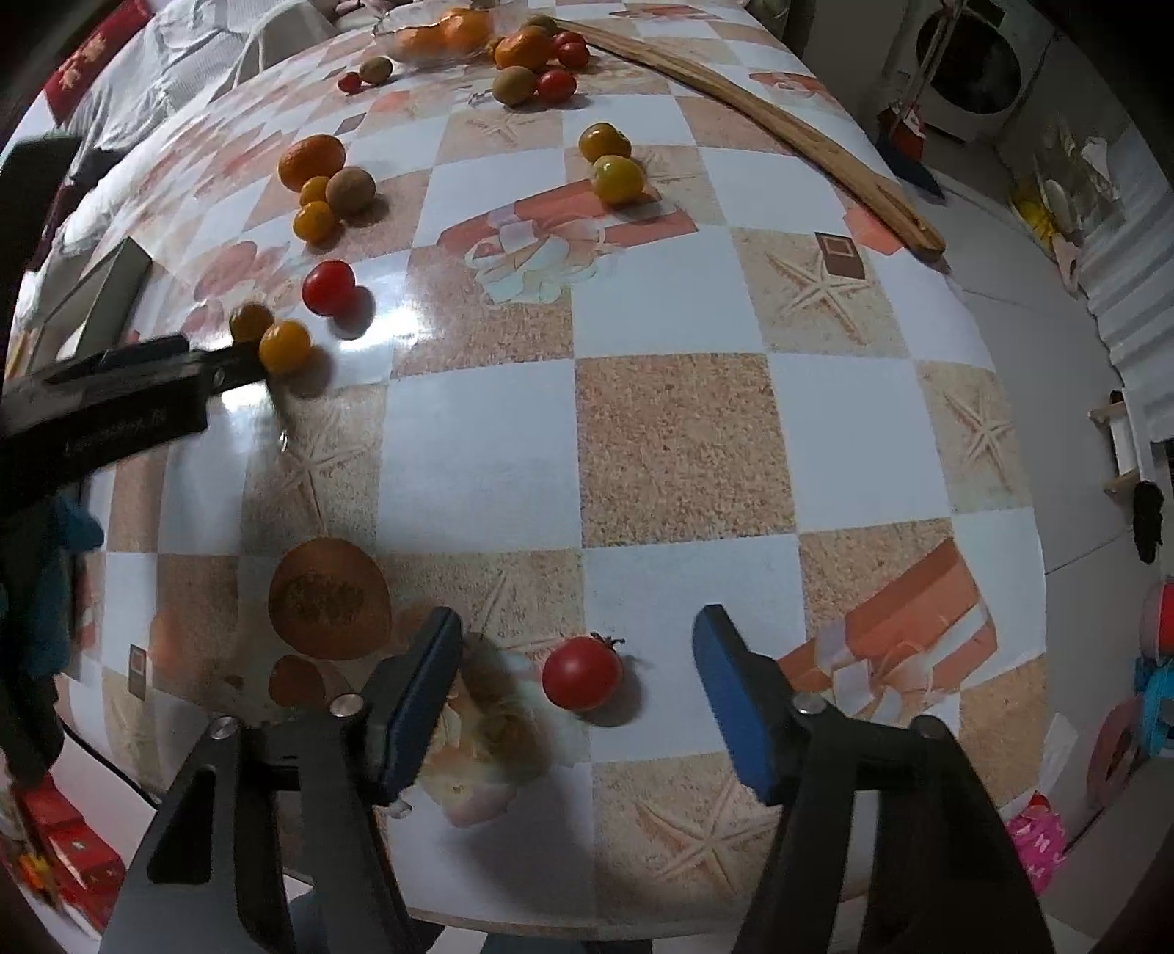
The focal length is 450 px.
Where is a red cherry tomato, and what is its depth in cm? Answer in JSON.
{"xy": [585, 671], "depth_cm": 10.9}
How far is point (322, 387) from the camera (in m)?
0.150
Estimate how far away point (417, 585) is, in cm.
13.2
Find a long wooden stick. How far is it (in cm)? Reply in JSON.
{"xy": [874, 190], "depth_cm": 14.3}
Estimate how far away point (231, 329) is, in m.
0.142
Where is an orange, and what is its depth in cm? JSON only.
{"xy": [312, 157], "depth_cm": 15.2}
